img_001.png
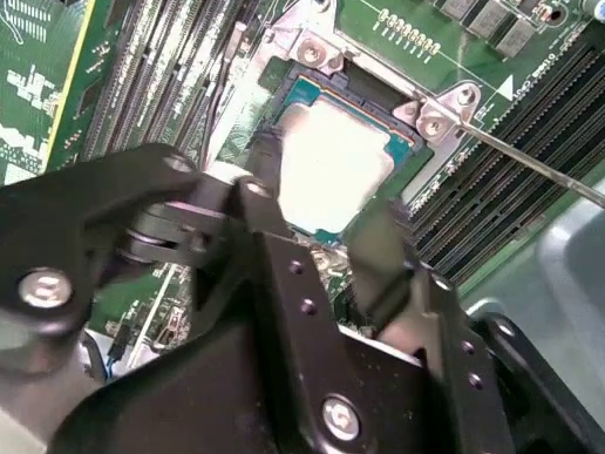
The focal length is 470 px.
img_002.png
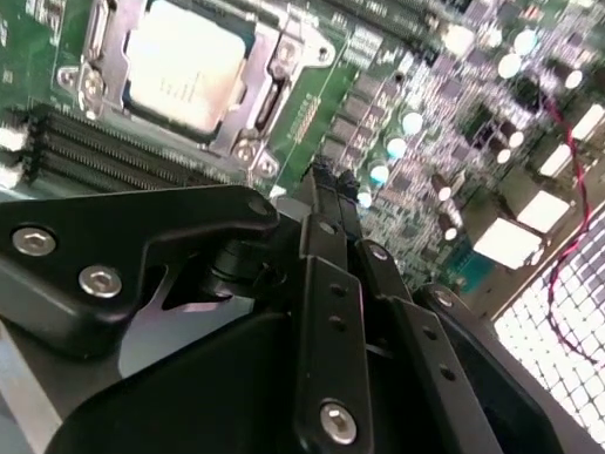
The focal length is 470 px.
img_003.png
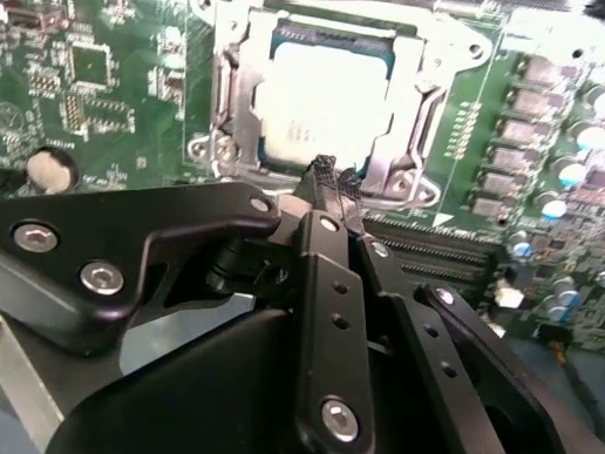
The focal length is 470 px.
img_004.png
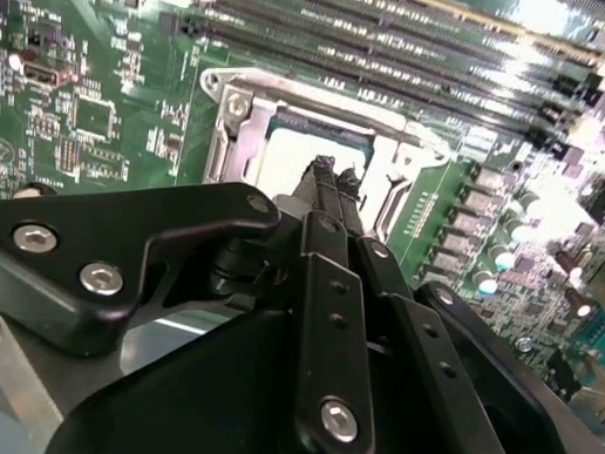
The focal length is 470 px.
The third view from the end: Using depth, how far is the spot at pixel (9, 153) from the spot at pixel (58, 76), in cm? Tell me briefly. That's roughly 4.0 centimeters.
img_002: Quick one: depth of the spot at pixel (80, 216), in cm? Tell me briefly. Roughly 8.0 centimeters.
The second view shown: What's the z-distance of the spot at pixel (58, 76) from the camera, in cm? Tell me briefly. Approximately 19.5 centimeters.
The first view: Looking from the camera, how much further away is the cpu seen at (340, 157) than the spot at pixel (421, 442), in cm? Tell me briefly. 8.4 centimeters behind.
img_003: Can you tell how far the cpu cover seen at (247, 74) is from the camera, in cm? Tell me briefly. Its depth is about 16.4 centimeters.
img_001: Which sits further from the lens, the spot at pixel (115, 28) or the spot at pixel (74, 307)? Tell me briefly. It would be the spot at pixel (115, 28).
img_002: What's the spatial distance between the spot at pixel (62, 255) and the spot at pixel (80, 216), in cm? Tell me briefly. About 1.1 centimeters.
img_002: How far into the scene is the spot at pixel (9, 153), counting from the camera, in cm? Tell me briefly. Approximately 19.8 centimeters.
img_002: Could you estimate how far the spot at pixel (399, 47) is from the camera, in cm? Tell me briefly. Depth: 18.2 centimeters.
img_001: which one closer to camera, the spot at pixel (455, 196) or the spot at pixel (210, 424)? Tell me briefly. The spot at pixel (210, 424).
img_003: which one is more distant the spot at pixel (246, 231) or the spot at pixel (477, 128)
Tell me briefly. The more distant is the spot at pixel (477, 128).
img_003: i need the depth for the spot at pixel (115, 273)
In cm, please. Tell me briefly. Roughly 7.3 centimeters.
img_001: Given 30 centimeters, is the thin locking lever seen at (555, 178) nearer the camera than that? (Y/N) Y
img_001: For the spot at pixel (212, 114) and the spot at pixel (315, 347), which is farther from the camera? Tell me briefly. My answer is the spot at pixel (212, 114).
